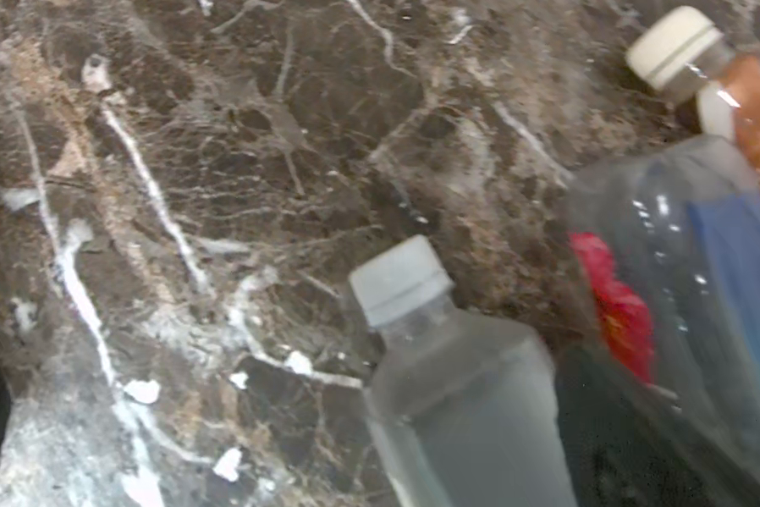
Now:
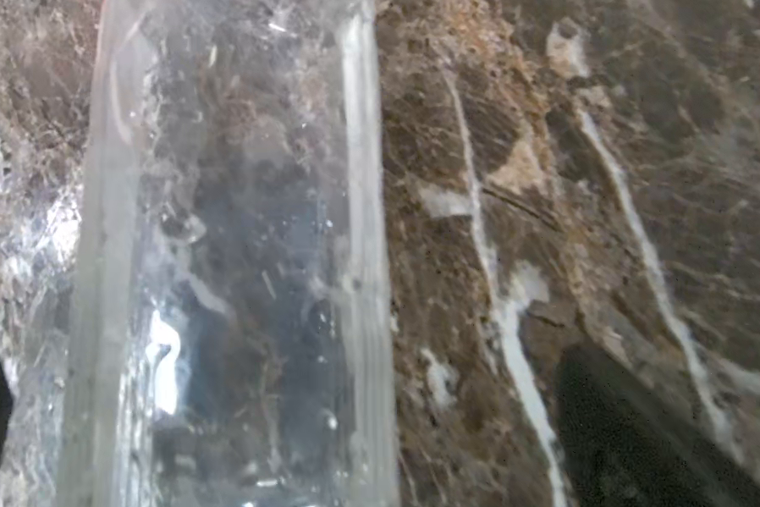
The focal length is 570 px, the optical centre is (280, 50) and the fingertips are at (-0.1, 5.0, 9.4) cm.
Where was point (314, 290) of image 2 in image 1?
out of view
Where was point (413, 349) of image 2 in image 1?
[5, 300]
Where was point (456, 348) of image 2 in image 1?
[34, 290]
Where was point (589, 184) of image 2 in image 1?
[114, 156]
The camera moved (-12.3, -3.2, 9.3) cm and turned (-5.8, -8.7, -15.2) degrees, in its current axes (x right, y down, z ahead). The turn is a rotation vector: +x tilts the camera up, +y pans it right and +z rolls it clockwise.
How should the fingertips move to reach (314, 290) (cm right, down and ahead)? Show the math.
Match in image 1: out of view, so can't triangulate
Estimated depth ≈ 10.6 cm
Right of the camera ≈ 0.6 cm
Down from the camera ≈ 4.2 cm
Offset = (right, down, depth) − fingertips = (0.6, 4.2, 10.6) − (-0.1, 5.0, 9.4) = (0.7, -0.8, 1.2) cm
Would closing now pinch that exact spot? maybe
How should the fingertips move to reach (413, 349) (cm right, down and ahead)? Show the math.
Match in image 1: (5, 300)
Lens distortion: small
Corrected for the turn = (5, 300) rotated by (5.8, 8.7, 15.2) degrees = (69, 160)
Parallax in x = 69 − 413 = -344 px
Pixels from centre = 69 − 280 = -211 px
Depth = (focal length × move right − pixels from centre × move ahead) / parallax = (570 × (-12.3) − (-211) × 9.3) / (-344) = (-7011 − (-1962.3)) / (-344) = -5048.7 / (-344) = 14.7 cm
Right of the camera ≈ 3.4 cm
Down from the camera ≈ 7.2 cm
Offset = (right, down, depth) − fingertips = (3.4, 7.2, 14.7) − (-0.1, 5.0, 9.4) = (3.5, 2.2, 5.3) cm
Would closing now pinch that exact spot? no
